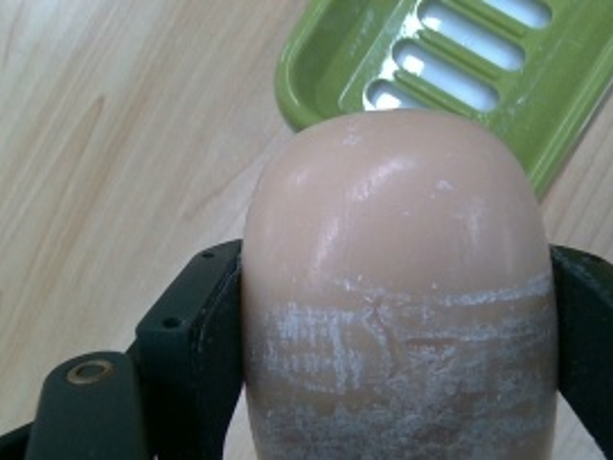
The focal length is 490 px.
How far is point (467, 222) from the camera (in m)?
0.07
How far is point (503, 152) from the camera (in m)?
0.08
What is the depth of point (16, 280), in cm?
20.0
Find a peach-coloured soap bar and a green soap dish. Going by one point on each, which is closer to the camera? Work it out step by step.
Peach-coloured soap bar: at (400, 316), depth ≈ 6.8 cm
Green soap dish: at (512, 62), depth ≈ 17.2 cm
Depths: 6.8 < 17.2
Closer to the camera: peach-coloured soap bar
